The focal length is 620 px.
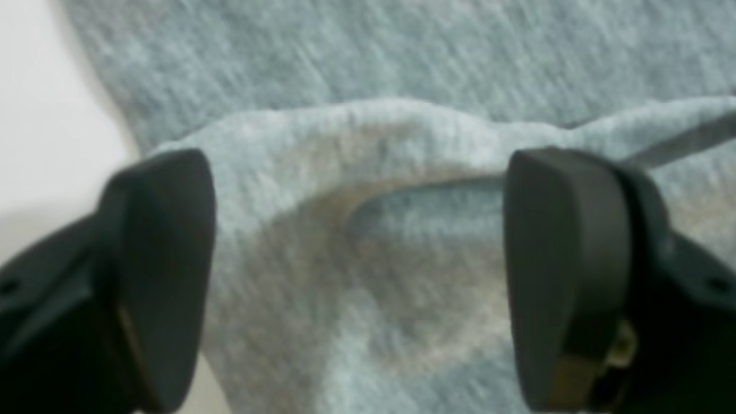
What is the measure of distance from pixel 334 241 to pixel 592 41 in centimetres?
7.0

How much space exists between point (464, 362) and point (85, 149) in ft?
0.327

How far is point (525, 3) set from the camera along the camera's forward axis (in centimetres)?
12.7

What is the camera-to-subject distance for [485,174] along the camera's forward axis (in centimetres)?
13.1

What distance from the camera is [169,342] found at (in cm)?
9.3

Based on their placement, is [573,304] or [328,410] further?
[328,410]

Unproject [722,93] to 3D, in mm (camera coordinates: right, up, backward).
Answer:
(76, 24, -130)

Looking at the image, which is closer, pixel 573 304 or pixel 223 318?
pixel 573 304

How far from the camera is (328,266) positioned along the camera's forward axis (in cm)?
13.9

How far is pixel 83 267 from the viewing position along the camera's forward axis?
0.080 metres

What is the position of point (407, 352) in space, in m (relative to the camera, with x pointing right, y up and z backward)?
(0.009, -0.034, -0.143)

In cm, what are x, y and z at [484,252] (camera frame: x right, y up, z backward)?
(2.6, -1.0, -13.5)

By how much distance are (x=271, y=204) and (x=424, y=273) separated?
0.122 feet

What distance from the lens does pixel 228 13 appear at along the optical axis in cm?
12.8

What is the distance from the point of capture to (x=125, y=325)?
0.081 metres

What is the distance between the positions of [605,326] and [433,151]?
62 millimetres

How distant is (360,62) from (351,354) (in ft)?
0.214

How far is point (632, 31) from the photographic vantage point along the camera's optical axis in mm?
128

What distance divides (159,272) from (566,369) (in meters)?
0.059

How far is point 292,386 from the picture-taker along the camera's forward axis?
0.139 metres

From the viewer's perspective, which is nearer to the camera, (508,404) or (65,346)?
(65,346)
